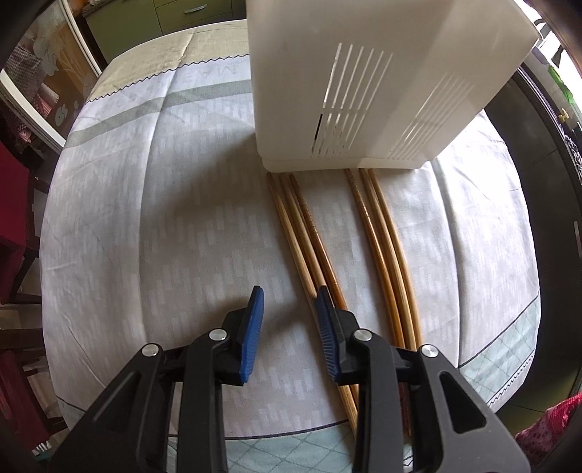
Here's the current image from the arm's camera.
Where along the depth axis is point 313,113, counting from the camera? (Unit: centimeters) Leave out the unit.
9.4

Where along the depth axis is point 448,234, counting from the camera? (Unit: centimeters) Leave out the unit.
15.2

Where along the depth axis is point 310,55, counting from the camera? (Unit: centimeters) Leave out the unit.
6.1

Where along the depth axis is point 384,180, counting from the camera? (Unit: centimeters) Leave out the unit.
15.6

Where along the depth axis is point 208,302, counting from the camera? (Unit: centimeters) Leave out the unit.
12.9

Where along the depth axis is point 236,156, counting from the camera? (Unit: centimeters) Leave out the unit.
15.1

